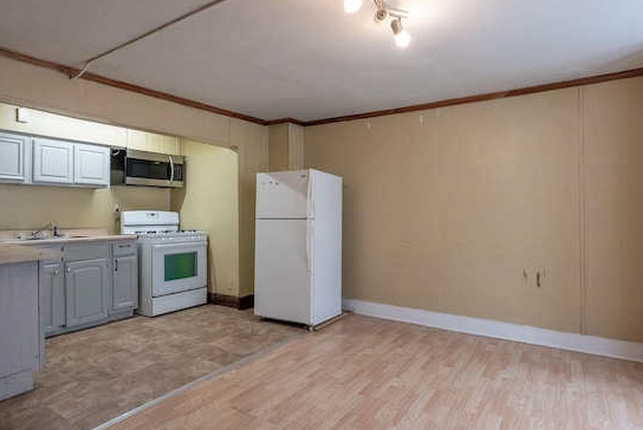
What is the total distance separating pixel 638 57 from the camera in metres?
2.90

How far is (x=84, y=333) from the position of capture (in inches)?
143

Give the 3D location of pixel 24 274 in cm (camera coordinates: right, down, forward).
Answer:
(-197, 40, 240)

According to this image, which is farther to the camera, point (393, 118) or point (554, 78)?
point (393, 118)

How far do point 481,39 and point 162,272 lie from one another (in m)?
3.92

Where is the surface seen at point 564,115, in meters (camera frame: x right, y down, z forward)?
(2.18, -0.90, 3.44)

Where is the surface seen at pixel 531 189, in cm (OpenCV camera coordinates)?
(197, -24, 359)

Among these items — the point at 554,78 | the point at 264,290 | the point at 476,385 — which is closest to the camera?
the point at 476,385

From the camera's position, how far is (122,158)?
4494 mm

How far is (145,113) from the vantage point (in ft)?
11.7

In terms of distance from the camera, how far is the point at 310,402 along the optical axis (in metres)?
2.40

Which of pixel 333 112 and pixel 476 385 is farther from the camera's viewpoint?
pixel 333 112

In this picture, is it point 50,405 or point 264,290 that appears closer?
point 50,405

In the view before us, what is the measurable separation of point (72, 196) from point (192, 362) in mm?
2673

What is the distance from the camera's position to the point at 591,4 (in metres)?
2.15

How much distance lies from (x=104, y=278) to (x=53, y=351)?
935mm

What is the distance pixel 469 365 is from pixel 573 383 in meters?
0.68

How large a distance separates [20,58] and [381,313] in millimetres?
4122

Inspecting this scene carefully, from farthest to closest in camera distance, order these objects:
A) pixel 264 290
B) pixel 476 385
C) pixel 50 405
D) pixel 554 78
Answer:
1. pixel 264 290
2. pixel 554 78
3. pixel 476 385
4. pixel 50 405

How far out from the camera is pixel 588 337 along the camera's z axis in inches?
132

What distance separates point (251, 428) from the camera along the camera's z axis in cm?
210

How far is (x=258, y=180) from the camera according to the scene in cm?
418

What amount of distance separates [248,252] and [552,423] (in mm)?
3481
